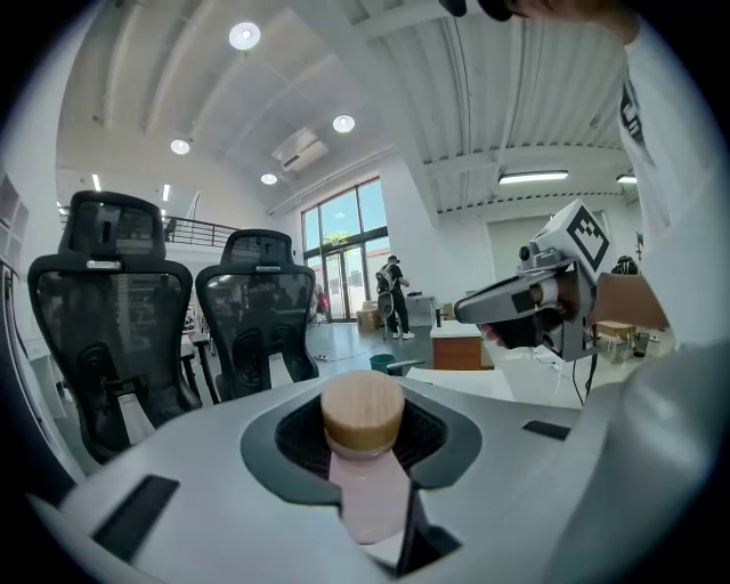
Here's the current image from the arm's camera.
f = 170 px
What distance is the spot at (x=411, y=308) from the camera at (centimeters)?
The camera is 356.8 cm from the spot at (x=411, y=308).
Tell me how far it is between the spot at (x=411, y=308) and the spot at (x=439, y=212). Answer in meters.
2.355 m
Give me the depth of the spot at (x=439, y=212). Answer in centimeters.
I'd say 362.7 cm.
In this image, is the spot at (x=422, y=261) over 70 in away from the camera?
yes
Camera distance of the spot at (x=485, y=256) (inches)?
Its depth is about 129.1 in.
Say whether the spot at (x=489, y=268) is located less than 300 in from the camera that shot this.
yes
